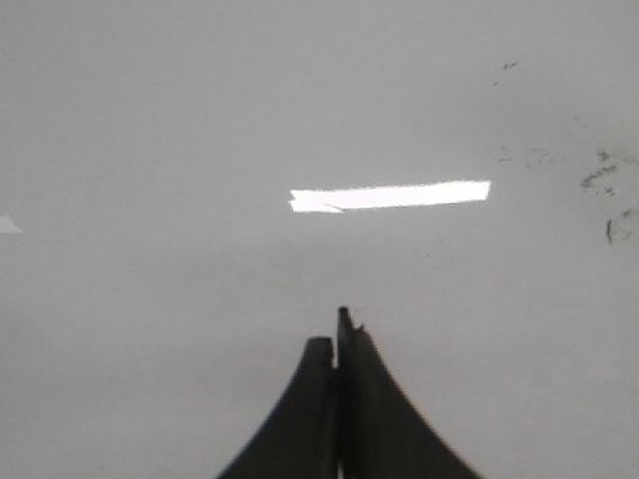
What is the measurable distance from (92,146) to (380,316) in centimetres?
21.1

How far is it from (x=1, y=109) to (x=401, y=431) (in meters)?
0.390

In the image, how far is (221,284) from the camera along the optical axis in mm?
387

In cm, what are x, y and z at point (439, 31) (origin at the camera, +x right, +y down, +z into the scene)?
(7.5, -13.1, 38.0)

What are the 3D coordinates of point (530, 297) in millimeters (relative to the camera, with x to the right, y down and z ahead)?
(132, 36, 381)

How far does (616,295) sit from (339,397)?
340 millimetres

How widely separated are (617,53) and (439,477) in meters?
0.380

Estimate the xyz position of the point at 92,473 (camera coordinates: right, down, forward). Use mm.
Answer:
(-143, 147, 397)

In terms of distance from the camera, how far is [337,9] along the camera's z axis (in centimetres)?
38.2

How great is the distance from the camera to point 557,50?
37.8cm

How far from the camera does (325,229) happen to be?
0.384m

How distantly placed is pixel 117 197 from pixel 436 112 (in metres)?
0.209

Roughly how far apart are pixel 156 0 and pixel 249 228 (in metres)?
0.156

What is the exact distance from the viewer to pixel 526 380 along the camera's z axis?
1.252 feet

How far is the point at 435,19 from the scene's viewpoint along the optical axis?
380mm

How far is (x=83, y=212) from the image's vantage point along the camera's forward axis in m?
0.390

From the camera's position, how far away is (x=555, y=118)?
0.379m

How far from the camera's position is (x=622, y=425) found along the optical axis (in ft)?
1.247
